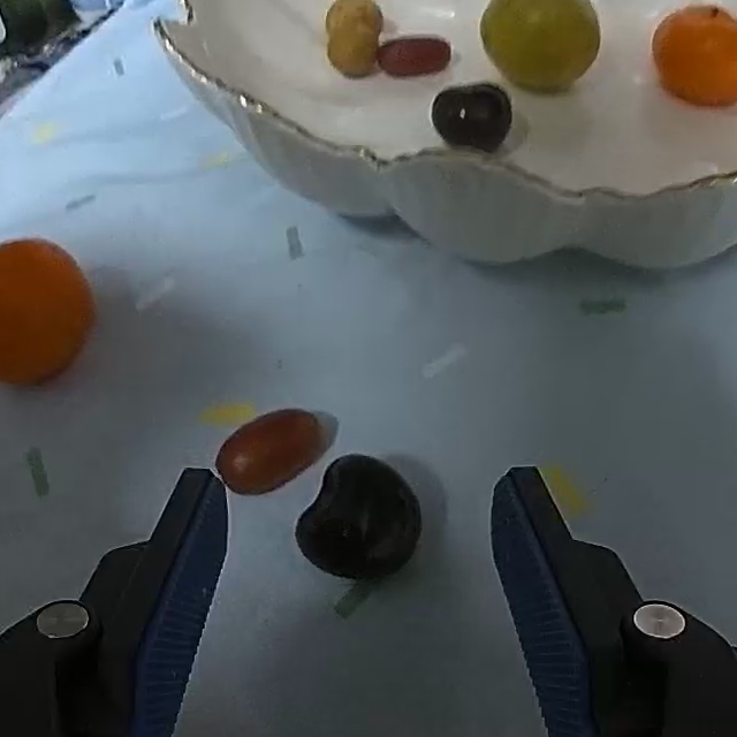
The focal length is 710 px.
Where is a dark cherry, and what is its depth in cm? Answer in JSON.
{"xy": [358, 532], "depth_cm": 15.1}
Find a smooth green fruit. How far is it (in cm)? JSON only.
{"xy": [537, 22], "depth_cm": 25.6}
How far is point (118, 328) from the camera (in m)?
0.220
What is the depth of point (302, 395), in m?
0.198
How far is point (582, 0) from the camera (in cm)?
25.4
